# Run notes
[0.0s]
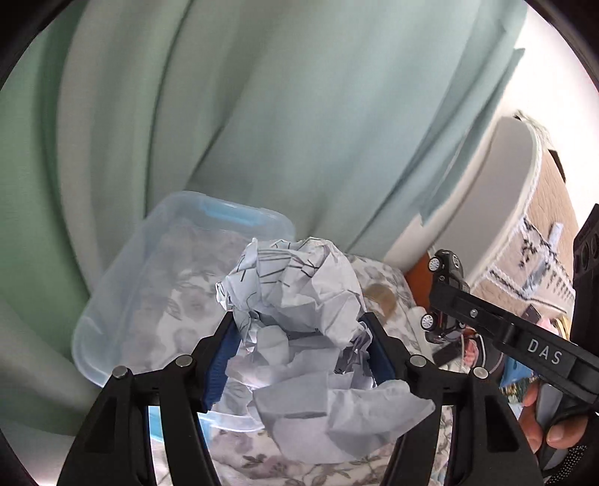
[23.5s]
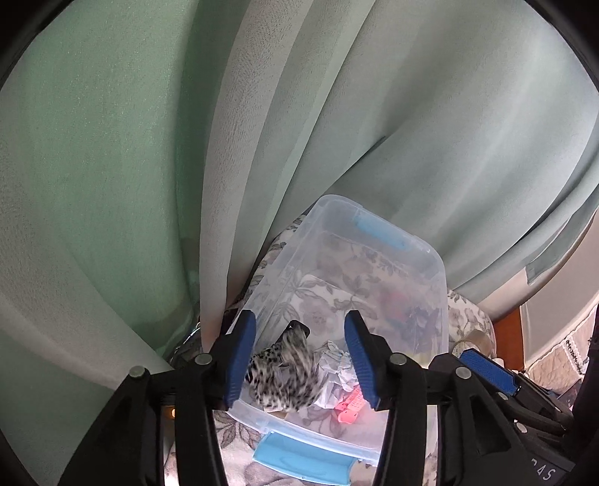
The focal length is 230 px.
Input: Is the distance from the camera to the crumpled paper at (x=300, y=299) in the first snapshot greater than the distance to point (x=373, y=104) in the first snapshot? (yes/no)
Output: No
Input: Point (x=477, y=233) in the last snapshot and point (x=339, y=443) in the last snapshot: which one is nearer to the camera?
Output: Point (x=339, y=443) in the last snapshot sits closer.
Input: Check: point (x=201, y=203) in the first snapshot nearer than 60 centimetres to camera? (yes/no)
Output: Yes
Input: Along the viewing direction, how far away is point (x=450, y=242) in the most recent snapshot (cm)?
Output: Depth: 43.8 centimetres.
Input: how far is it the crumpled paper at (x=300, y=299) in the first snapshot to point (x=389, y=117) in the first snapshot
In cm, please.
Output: I get 41.1 centimetres.
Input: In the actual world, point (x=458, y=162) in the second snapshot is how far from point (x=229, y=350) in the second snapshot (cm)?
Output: ~41.3 centimetres
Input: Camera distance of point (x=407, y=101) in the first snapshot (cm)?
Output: It's 32.0 centimetres away.
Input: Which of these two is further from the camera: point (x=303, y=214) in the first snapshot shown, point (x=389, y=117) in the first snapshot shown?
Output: Point (x=303, y=214) in the first snapshot shown sits farther back.
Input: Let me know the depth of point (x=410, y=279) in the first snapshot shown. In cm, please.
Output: Around 61.6 centimetres.
